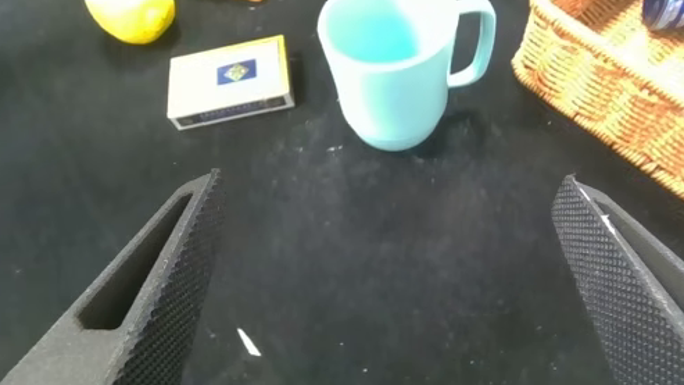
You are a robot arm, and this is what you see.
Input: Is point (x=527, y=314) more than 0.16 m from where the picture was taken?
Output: Yes
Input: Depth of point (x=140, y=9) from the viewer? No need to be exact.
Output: 0.39 m
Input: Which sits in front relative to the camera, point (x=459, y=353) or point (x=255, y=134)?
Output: Point (x=459, y=353)
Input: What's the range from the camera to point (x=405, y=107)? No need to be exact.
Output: 0.28 m
